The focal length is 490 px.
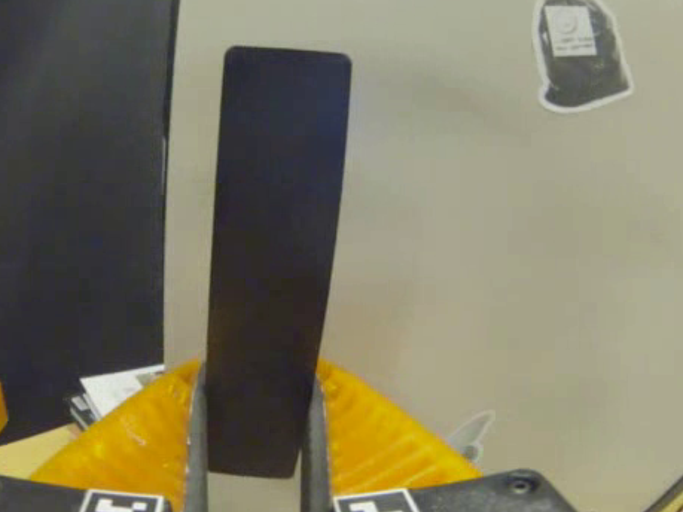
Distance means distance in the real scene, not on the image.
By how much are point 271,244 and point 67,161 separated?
0.917m

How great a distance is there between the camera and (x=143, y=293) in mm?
1059

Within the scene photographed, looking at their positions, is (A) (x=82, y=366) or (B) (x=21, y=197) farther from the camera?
(A) (x=82, y=366)

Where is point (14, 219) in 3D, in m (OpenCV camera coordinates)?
(-0.626, -0.059, 0.770)

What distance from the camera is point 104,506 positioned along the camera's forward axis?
6.8 cm

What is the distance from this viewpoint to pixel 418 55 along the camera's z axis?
0.466 ft

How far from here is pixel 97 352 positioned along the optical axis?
0.993 metres

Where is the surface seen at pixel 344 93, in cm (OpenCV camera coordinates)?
(0.2, -4.3, 10.6)

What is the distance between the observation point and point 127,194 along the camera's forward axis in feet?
3.188

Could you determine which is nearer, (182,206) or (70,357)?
(182,206)

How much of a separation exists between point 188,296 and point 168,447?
0.068 m

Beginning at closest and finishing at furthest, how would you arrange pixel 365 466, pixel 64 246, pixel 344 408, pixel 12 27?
pixel 365 466 → pixel 344 408 → pixel 12 27 → pixel 64 246

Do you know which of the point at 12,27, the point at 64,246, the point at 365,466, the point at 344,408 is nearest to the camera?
the point at 365,466

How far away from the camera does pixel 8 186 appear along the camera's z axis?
2.453 feet

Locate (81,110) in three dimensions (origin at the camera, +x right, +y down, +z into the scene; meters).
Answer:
(-0.528, -0.327, 0.832)

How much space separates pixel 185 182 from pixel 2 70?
0.871 m

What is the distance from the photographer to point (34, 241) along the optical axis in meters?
0.812

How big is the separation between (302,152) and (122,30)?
1.026 m

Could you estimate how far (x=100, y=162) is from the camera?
2.949ft

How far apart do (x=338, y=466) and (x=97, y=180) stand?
38.50 inches

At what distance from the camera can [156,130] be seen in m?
1.007

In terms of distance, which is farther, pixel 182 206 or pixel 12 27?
pixel 12 27

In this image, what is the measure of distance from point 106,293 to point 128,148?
1.236ft
